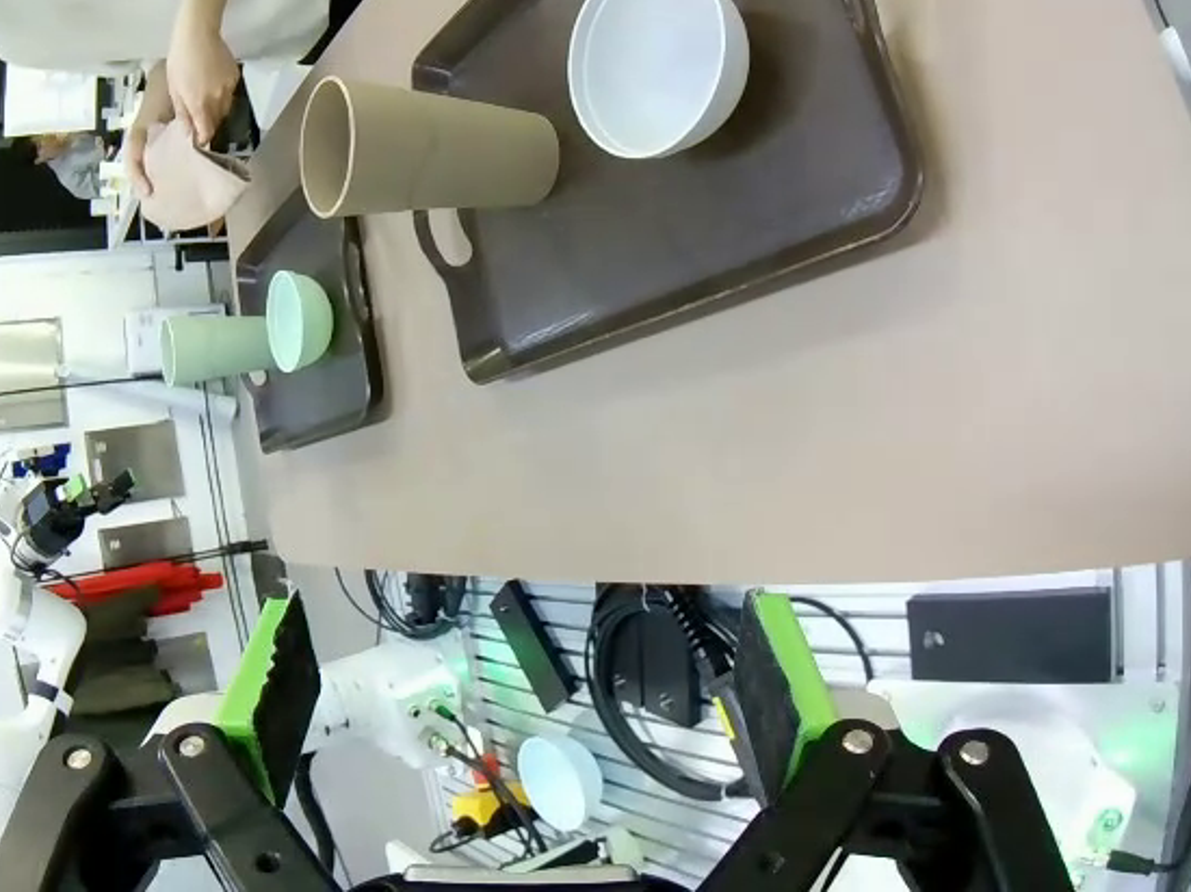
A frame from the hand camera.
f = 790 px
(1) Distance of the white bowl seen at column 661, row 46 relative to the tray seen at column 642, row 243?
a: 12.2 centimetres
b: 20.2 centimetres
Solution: a
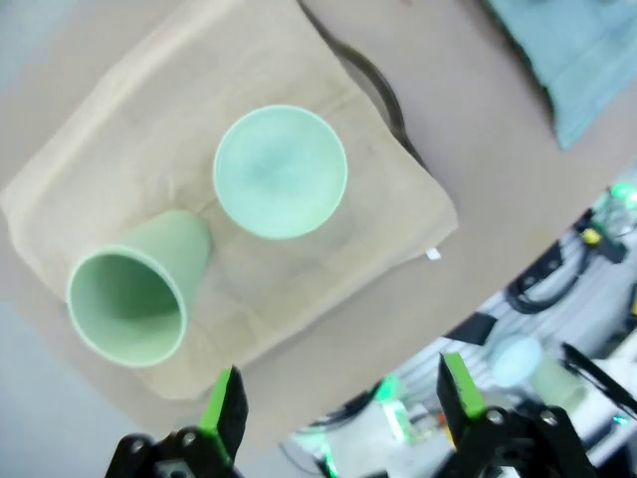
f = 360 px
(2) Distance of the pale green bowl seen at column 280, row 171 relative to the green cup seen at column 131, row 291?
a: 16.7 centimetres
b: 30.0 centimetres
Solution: a
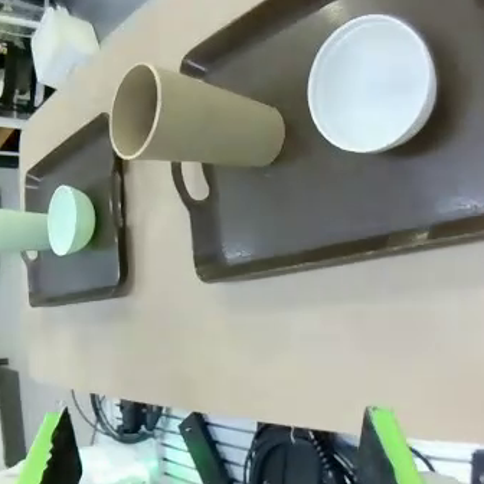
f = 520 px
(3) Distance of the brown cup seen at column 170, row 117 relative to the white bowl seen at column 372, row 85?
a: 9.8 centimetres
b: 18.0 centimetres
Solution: b
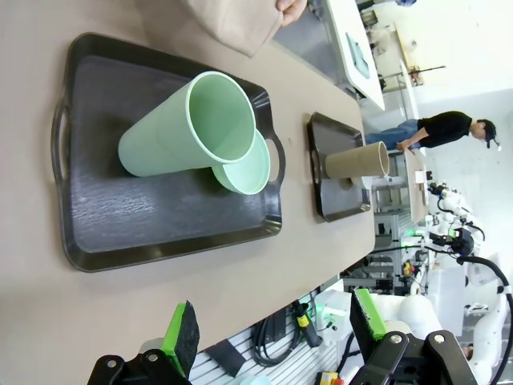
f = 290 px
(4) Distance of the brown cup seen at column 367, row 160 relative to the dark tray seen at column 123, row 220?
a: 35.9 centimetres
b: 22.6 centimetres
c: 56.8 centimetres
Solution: c
